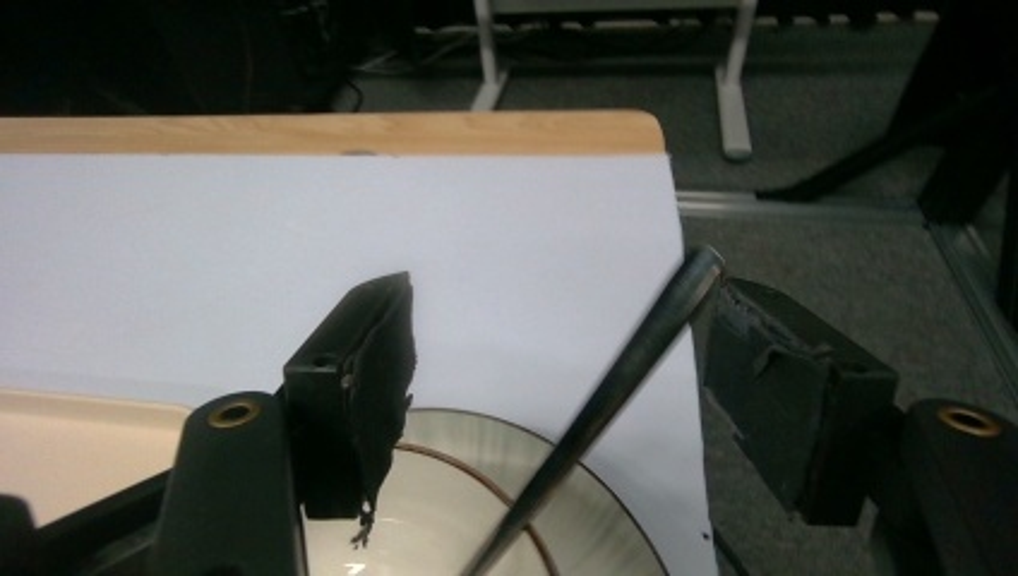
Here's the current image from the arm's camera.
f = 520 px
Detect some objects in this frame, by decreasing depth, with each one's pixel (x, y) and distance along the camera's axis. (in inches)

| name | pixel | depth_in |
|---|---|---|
| beige tray | [58, 452] | 9.6 |
| white ceramic plate | [454, 474] | 5.8 |

